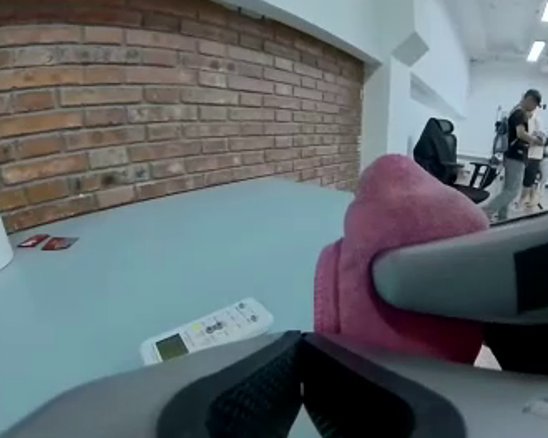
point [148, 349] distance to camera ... 20.8 centimetres
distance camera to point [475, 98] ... 366.6 centimetres
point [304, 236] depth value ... 47.9 centimetres
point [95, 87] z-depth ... 56.5 centimetres
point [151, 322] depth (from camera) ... 26.6 centimetres
